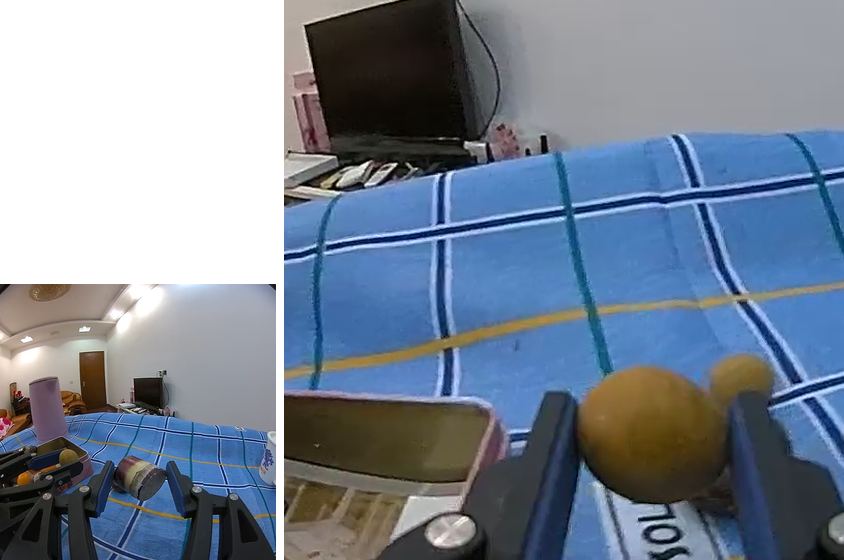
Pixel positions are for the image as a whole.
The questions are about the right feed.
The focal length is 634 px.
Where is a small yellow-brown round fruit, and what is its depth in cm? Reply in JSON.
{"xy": [650, 444], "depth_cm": 10.7}
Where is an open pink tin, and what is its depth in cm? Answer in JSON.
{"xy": [339, 411], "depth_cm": 21.0}
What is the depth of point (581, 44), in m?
1.588
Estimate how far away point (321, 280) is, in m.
0.335
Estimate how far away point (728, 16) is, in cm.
137.6
